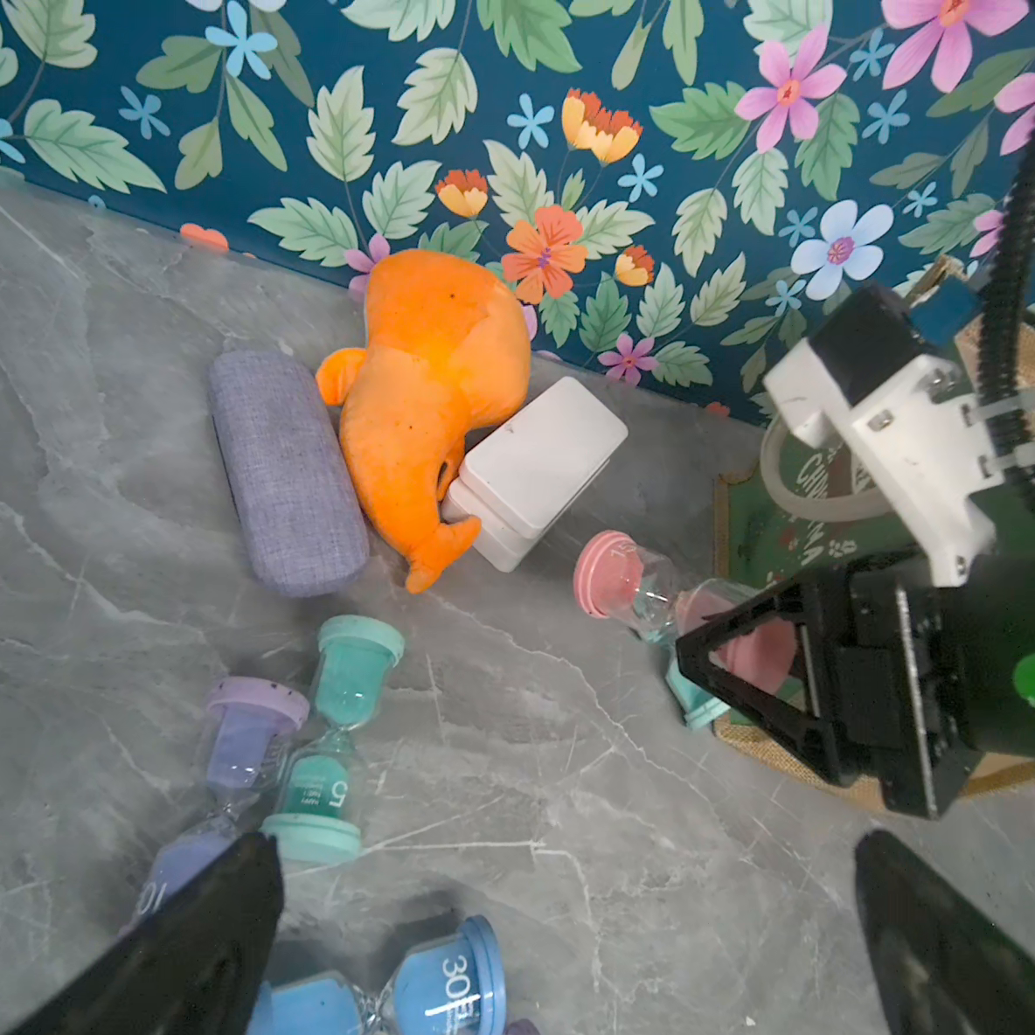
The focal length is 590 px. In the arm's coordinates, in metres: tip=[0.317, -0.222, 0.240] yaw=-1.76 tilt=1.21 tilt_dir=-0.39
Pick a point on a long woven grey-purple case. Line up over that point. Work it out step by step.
Long woven grey-purple case: at (288, 473)
Going straight down, the gripper lands at: (344, 973)
Offset right in the picture ≈ -0.083 m
Offset up in the picture ≈ 0.205 m
Picture right, in the arm's axes = (cos(yaw), sin(yaw)) = (cos(-1.76), sin(-1.76)) = (-0.188, -0.982)
Picture up, in the arm's axes = (-sin(yaw), cos(yaw)) = (0.982, -0.188)
Move = offset right × picture right + offset up × picture up = -0.083 × (-0.188, -0.982) + 0.205 × (0.982, -0.188) = (0.217, 0.043) m
Goal = tip + move = (0.317, -0.222) + (0.217, 0.043) = (0.534, -0.179) m
Length of the move = √(0.217² + 0.043²) = 0.221 m
Lined up to begin with (within 0.02 m)? 0.221 ≥ 0.02, so no
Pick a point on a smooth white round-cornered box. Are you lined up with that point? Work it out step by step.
Smooth white round-cornered box: at (538, 464)
Going straight down, the gripper lands at: (344, 973)
Offset right in the picture ≈ 0.055 m
Offset up in the picture ≈ 0.257 m
Picture right, in the arm's axes = (cos(yaw), sin(yaw)) = (cos(-1.76), sin(-1.76)) = (-0.188, -0.982)
Picture up, in the arm's axes = (-sin(yaw), cos(yaw)) = (0.982, -0.188)
Move = offset right × picture right + offset up × picture up = 0.055 × (-0.188, -0.982) + 0.257 × (0.982, -0.188) = (0.242, -0.102) m
Goal = tip + move = (0.317, -0.222) + (0.242, -0.102) = (0.559, -0.324) m
Length of the move = √(0.242² + (-0.102)²) = 0.263 m
Lined up (within 0.02 m)? 0.263 ≥ 0.02, so no
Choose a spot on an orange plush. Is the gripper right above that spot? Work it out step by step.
Orange plush: at (428, 400)
Going straight down, the gripper lands at: (344, 973)
Offset right in the picture ≈ -0.022 m (as if seen from straight overhead; perspective puts the point's pixel right of the landing spot)
Offset up in the picture ≈ 0.265 m
Picture right, in the arm's axes = (cos(yaw), sin(yaw)) = (cos(-1.76), sin(-1.76)) = (-0.188, -0.982)
Picture up, in the arm's axes = (-sin(yaw), cos(yaw)) = (0.982, -0.188)
Move = offset right × picture right + offset up × picture up = -0.022 × (-0.188, -0.982) + 0.265 × (0.982, -0.188) = (0.264, -0.028) m
Goal = tip + move = (0.317, -0.222) + (0.264, -0.028) = (0.581, -0.250) m
Length of the move = √(0.264² + (-0.028)²) = 0.265 m
Lined up (within 0.02 m)? 0.265 ≥ 0.02, so no
